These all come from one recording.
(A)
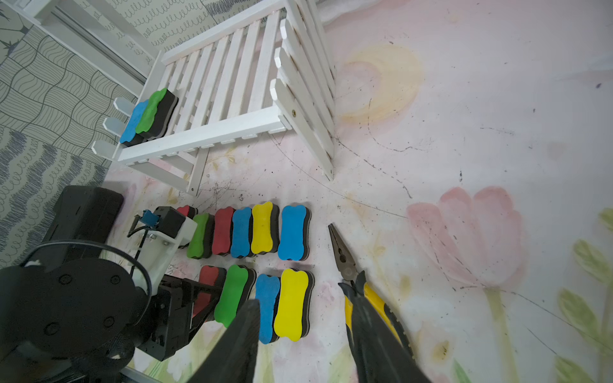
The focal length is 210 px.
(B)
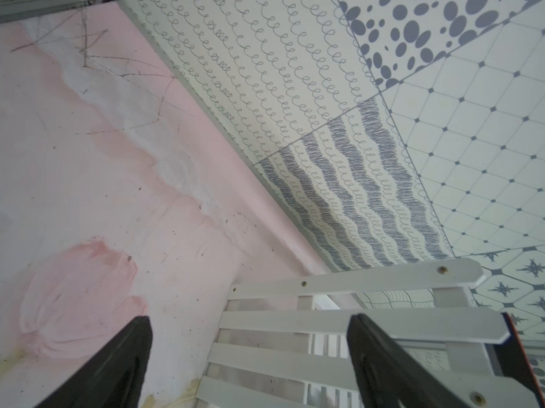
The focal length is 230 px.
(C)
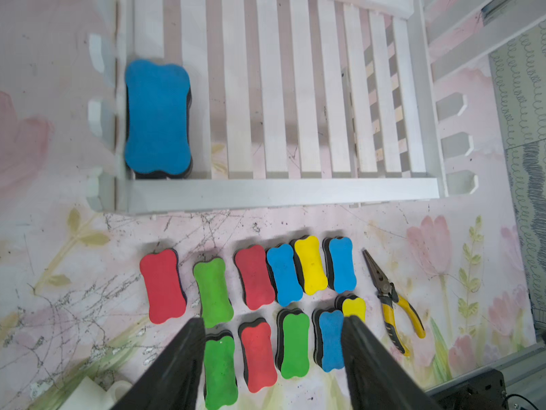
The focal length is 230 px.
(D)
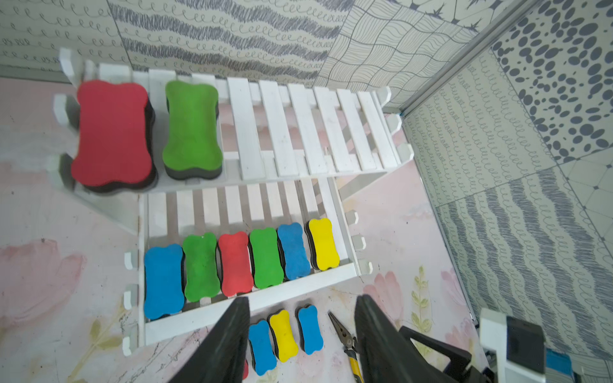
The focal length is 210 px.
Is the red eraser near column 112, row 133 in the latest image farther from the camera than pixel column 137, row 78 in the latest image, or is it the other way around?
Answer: The more distant is pixel column 137, row 78 in the latest image.
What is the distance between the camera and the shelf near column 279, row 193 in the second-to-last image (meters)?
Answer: It's 0.175 m away.
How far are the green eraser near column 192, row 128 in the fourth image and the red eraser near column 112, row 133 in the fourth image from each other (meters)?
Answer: Somewhere around 0.045 m.
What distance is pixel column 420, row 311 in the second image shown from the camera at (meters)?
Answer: That's 0.193 m.
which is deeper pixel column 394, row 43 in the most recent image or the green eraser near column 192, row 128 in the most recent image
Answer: I'd go with pixel column 394, row 43 in the most recent image.
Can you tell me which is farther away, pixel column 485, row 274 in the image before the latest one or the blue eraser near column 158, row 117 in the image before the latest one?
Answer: Pixel column 485, row 274 in the image before the latest one is more distant.
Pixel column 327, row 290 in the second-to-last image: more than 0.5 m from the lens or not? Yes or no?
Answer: no
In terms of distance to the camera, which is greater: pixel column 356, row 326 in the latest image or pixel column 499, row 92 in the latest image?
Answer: Pixel column 499, row 92 in the latest image is deeper.
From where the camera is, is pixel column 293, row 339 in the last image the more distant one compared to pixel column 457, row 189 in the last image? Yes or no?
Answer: no
